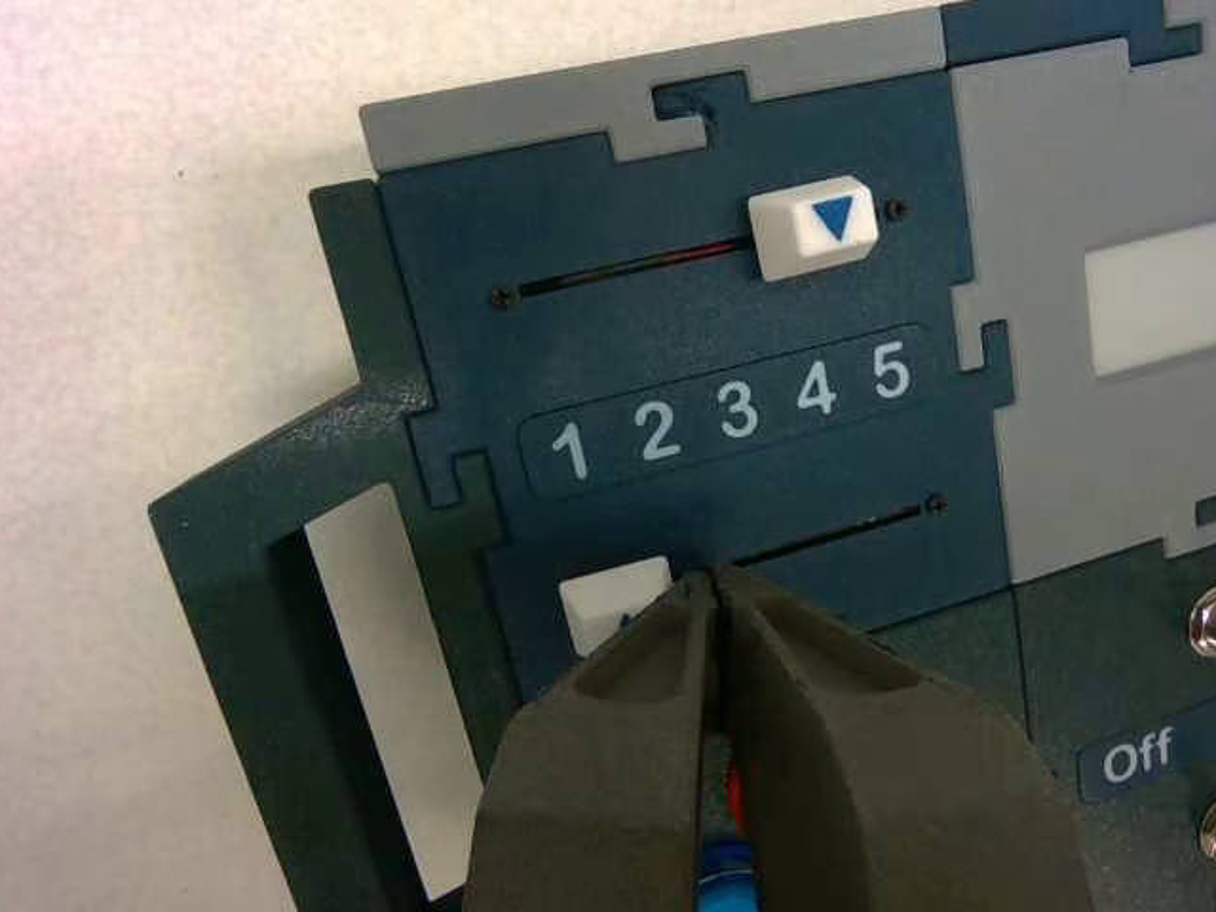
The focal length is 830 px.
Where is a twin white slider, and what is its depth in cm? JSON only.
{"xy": [814, 228], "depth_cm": 12.7}
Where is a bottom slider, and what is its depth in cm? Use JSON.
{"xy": [610, 605], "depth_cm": 14.1}
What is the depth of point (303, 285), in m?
0.205
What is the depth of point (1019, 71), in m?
0.146
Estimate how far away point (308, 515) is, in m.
0.133
